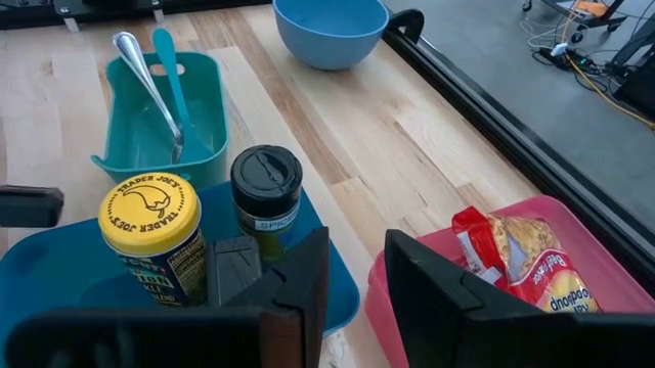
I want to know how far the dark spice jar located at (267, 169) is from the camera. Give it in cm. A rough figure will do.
21

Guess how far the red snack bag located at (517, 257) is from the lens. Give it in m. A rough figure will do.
0.21

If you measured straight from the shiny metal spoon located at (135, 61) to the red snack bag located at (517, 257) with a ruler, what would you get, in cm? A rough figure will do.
35

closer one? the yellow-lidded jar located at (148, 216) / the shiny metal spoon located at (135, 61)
yellow-lidded jar

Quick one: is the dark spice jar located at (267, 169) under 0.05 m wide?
Yes.

